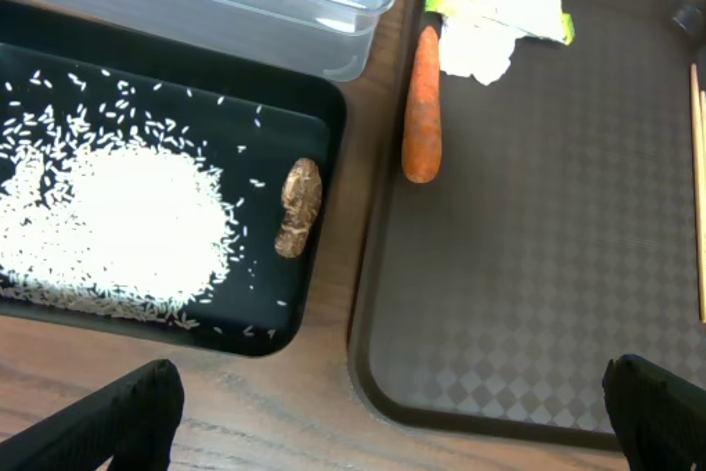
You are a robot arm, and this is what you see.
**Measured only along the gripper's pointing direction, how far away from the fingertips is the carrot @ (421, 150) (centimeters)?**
23.7 centimeters

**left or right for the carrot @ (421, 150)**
right

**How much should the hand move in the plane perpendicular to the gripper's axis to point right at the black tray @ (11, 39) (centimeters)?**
27.1 centimeters left, 5.0 centimeters up

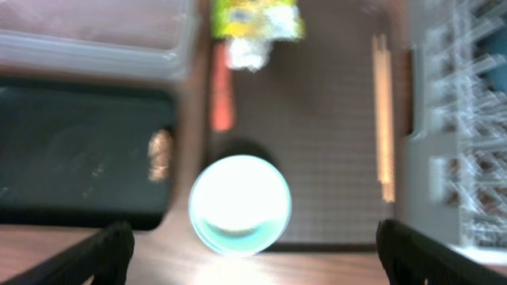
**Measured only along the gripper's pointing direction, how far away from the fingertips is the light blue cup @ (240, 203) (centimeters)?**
21.4 centimeters

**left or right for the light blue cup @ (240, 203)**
left

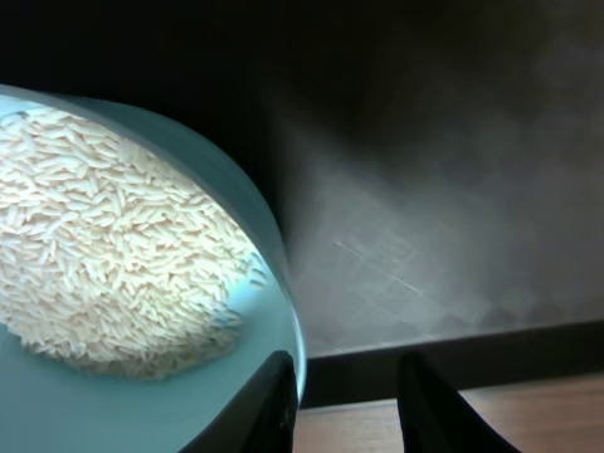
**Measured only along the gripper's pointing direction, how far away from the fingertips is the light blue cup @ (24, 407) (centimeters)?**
1.9 centimeters

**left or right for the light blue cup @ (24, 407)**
left

